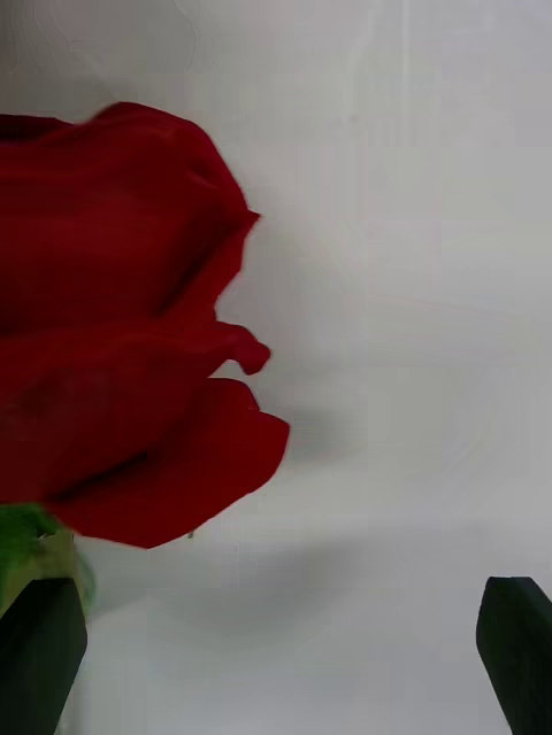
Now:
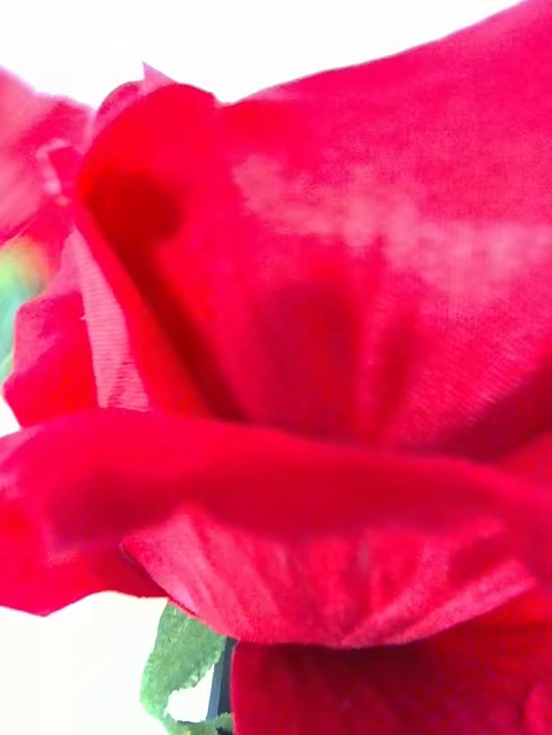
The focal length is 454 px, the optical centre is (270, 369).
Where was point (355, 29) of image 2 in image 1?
out of view
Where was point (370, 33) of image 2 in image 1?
out of view
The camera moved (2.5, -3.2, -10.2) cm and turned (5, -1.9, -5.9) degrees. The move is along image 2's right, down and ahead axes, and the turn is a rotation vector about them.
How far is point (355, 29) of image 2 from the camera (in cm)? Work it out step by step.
Same point in image 1: out of view, so can't triangulate
Estimated depth ≈ 17.9 cm
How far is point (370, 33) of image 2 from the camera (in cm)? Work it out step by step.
Same point in image 1: out of view, so can't triangulate
Estimated depth ≈ 18.0 cm
